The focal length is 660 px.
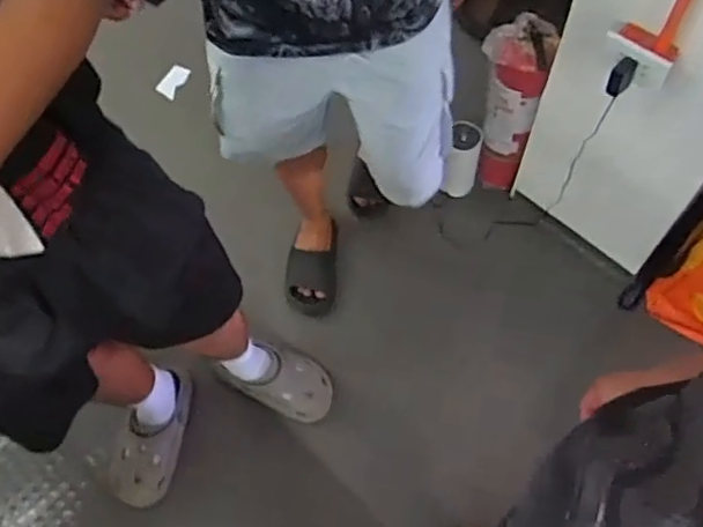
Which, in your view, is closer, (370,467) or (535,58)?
(535,58)

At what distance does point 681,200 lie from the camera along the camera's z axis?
1.32 metres

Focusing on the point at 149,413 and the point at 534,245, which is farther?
the point at 534,245

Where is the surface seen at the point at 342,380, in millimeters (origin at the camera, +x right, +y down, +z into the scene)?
(-20, 277, 1558)

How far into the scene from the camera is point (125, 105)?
186.9 cm

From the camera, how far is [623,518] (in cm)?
32.9

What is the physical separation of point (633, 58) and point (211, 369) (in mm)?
1026

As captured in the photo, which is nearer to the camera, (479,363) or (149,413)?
(149,413)

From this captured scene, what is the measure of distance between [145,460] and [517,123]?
3.544 feet

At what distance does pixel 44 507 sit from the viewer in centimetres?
140.4

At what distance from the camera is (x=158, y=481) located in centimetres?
135.3

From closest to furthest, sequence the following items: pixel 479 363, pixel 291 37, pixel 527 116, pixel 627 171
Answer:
1. pixel 291 37
2. pixel 627 171
3. pixel 527 116
4. pixel 479 363

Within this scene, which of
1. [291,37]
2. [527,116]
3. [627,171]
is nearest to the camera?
[291,37]

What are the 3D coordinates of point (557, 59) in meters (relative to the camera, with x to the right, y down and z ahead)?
(0.412, -0.407, 1.318)

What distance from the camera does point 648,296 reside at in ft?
4.93

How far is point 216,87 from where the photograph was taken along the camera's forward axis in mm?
1122

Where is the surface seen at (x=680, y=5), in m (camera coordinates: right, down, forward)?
(0.494, -0.388, 0.992)

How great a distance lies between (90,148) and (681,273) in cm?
121.7

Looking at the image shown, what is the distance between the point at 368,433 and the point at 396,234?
0.49 m

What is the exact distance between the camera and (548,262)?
162.2 cm

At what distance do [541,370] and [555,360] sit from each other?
0.04 metres

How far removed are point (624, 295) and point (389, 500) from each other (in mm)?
732

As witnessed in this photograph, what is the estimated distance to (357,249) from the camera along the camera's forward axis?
1.63 meters
